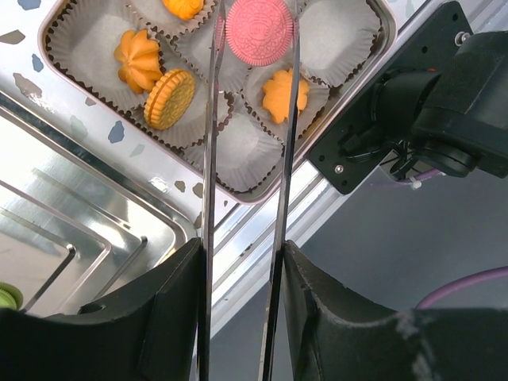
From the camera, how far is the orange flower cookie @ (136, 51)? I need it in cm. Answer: 21
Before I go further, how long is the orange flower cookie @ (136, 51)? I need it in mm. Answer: 41
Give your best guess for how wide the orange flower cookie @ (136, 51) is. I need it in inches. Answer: 1
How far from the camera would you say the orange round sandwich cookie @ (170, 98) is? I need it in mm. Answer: 212
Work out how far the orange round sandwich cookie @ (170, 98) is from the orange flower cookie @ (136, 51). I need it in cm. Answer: 4
